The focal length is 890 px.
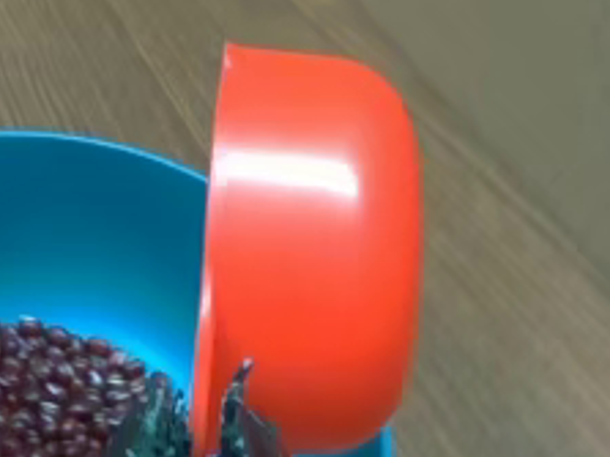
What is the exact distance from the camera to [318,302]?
11.4cm

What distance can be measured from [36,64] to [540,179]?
0.884 ft

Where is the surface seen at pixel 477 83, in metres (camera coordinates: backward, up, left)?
(-0.502, 0.082, -0.095)

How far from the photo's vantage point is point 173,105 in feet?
1.48

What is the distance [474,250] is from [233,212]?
0.34m

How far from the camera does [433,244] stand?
436 millimetres

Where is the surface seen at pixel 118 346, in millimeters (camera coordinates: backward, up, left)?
(-286, -37, 60)

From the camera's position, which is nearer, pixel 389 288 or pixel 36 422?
pixel 389 288

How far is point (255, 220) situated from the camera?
0.11 metres

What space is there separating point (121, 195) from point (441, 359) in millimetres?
175

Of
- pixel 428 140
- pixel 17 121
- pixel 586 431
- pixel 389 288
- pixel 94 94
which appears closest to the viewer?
pixel 389 288

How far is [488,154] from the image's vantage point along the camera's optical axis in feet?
1.64

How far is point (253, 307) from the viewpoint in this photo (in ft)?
0.37

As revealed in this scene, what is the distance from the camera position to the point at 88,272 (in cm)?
28.2

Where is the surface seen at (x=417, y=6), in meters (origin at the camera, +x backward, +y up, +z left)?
(-0.531, 0.134, -0.067)

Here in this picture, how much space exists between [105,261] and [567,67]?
0.27 m

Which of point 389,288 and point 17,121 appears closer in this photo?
point 389,288

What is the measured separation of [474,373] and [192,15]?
267 millimetres

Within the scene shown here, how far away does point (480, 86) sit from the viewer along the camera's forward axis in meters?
0.50

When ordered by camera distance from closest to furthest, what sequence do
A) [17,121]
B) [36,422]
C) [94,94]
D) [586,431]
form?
1. [36,422]
2. [586,431]
3. [17,121]
4. [94,94]

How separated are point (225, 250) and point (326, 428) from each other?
2.8 centimetres

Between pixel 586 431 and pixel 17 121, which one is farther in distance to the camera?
pixel 17 121

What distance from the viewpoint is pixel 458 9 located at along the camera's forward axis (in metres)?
0.51
